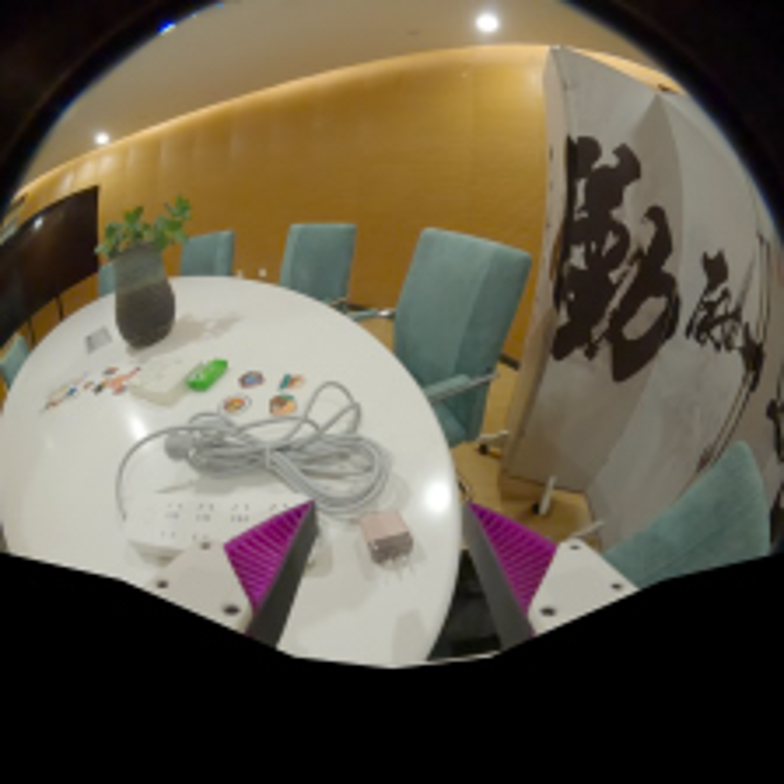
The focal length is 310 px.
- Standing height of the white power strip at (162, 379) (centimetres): 3.0
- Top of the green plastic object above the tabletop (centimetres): 2.3
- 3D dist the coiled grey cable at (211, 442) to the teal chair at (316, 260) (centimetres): 128.0
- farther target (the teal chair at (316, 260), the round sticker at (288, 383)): teal chair
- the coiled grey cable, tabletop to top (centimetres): 6.8
